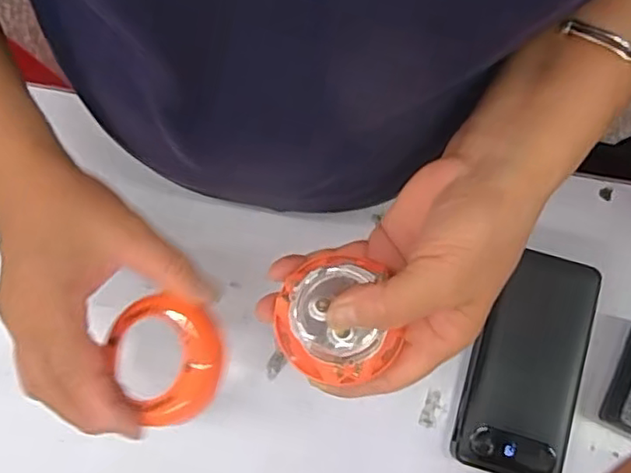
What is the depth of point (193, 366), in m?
0.315
